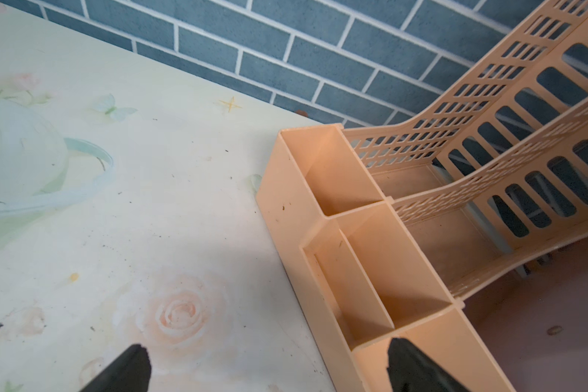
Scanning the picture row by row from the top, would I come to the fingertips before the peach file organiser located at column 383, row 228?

no

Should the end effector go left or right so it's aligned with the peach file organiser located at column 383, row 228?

right

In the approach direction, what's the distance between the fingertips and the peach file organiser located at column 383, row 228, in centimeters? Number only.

11.4

